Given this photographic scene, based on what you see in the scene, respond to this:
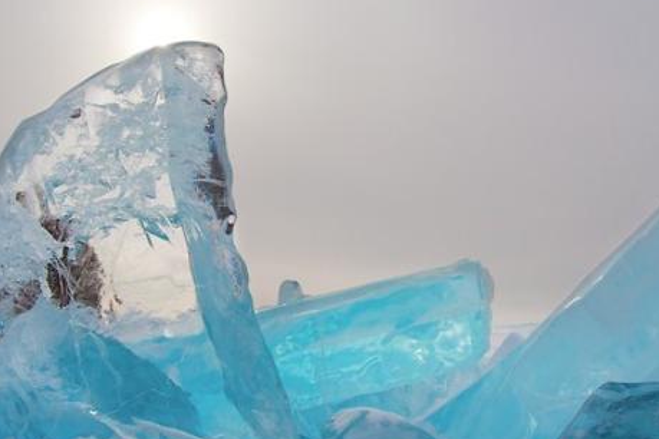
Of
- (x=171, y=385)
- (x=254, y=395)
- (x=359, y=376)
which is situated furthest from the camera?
(x=359, y=376)

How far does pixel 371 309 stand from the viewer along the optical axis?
7.90ft

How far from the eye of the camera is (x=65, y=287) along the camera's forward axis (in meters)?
1.69

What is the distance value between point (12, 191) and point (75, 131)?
184mm

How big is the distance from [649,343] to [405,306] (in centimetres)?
75

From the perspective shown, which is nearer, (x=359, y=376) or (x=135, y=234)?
(x=135, y=234)

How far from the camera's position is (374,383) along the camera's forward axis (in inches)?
91.7

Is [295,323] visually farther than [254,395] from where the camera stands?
Yes

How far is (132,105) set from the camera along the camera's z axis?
64.9 inches

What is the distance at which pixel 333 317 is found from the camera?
7.86 ft

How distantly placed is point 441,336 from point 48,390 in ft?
4.08

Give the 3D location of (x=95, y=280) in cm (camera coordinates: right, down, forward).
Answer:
(-51, 14, 173)

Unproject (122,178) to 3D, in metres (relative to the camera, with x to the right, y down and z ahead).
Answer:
(-0.43, -0.08, 1.67)

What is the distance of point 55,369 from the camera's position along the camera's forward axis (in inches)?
62.8

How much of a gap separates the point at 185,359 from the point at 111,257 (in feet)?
1.49

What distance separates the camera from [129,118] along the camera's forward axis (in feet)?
5.41

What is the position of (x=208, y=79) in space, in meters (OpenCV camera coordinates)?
(-0.24, -0.28, 1.62)

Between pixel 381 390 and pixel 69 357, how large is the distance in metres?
1.05

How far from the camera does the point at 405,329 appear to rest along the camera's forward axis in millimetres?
2399

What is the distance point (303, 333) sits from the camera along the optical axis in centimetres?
239

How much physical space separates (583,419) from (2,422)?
1.12 meters

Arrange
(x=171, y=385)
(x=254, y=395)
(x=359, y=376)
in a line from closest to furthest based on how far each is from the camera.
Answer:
(x=254, y=395), (x=171, y=385), (x=359, y=376)

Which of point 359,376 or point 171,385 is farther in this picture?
point 359,376
